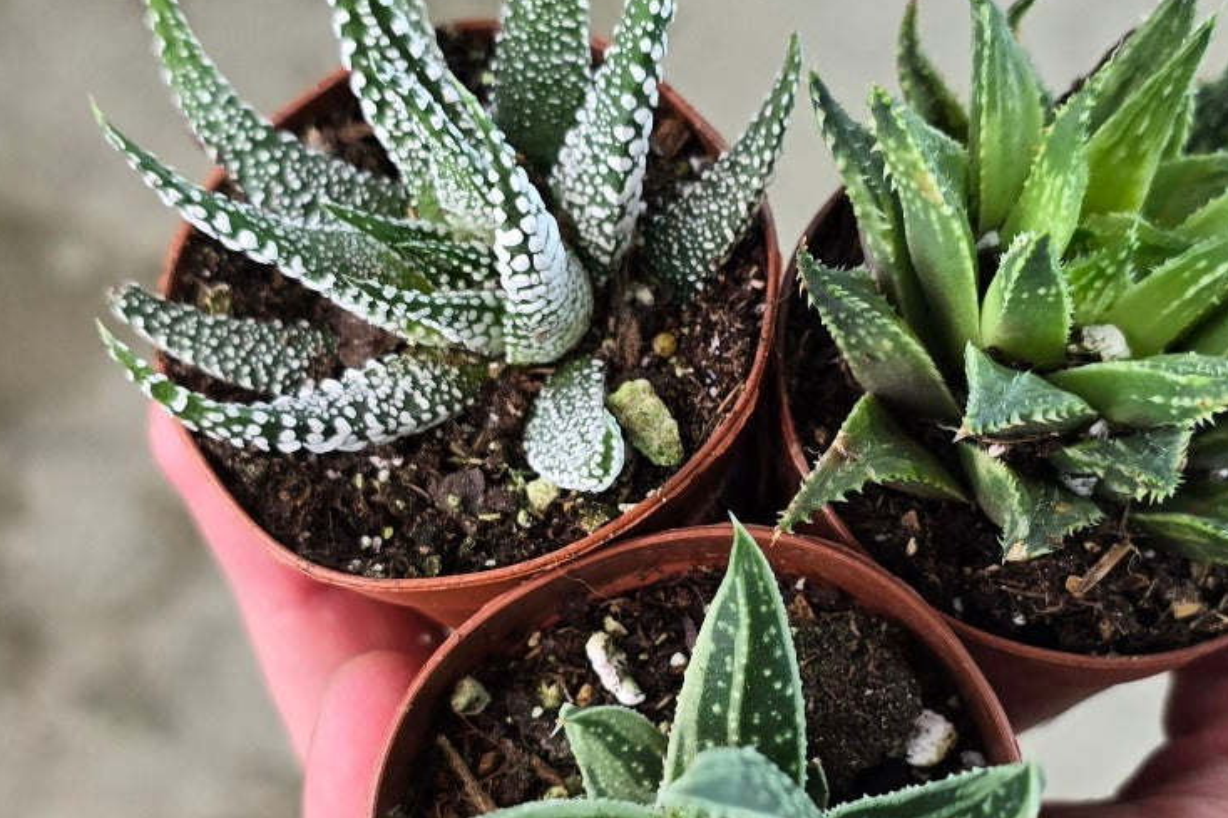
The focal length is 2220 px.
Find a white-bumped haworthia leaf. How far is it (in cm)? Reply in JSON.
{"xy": [623, 96], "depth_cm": 19.3}
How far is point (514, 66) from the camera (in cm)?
21.0
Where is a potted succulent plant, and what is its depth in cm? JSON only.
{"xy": [464, 270], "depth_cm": 20.5}
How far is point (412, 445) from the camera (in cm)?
21.4
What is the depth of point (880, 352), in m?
0.192
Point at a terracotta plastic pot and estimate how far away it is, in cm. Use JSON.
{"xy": [636, 577], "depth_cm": 20.3}
